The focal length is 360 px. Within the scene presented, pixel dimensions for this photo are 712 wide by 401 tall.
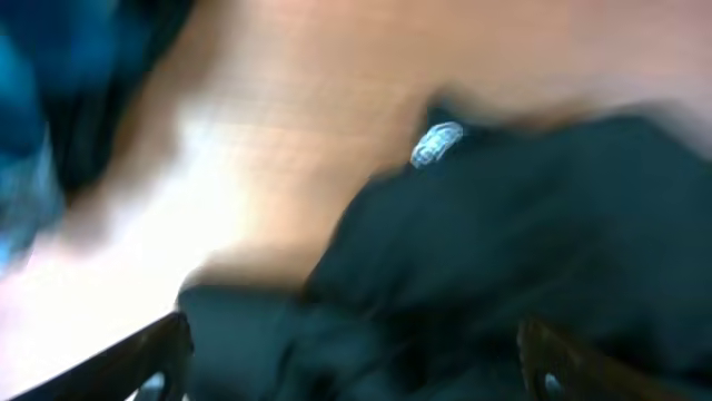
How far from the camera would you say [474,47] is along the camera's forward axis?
23.2 centimetres

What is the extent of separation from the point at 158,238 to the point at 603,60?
1.038ft

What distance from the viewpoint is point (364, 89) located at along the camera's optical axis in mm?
228

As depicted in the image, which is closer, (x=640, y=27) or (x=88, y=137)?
(x=88, y=137)

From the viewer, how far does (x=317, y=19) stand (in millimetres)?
220

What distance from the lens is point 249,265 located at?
0.767 feet

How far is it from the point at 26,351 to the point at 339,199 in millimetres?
218

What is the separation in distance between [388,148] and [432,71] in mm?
56

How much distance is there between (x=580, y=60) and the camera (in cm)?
24.1

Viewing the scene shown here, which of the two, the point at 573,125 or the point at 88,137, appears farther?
the point at 573,125

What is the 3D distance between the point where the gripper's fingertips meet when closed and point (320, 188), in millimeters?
146

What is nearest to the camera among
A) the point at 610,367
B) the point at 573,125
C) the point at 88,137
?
the point at 610,367

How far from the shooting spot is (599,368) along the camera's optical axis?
0.066 metres

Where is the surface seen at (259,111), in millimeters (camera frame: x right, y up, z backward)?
(-60, 55, -223)

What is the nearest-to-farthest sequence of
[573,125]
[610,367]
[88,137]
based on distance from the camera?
[610,367], [88,137], [573,125]

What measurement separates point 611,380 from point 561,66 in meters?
0.235

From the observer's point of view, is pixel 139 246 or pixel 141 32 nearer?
pixel 141 32

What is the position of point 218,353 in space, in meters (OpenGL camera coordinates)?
(-0.086, -0.094, -0.223)

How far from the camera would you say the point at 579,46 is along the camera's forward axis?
0.240 m

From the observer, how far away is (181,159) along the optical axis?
0.221 meters

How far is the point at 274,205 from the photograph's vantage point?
0.758 ft

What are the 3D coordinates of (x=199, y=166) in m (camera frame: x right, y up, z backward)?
(-0.097, 0.022, -0.223)

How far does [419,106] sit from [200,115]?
137 millimetres

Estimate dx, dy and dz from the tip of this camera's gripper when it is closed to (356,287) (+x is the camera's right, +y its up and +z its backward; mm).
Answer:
(1, -21, -136)

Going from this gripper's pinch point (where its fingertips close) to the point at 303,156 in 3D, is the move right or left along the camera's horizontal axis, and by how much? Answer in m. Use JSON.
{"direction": "left", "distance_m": 0.033}

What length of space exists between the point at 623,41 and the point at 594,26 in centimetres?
2.4

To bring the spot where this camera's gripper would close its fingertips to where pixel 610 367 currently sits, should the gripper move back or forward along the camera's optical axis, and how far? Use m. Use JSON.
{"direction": "back", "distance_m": 0.030}
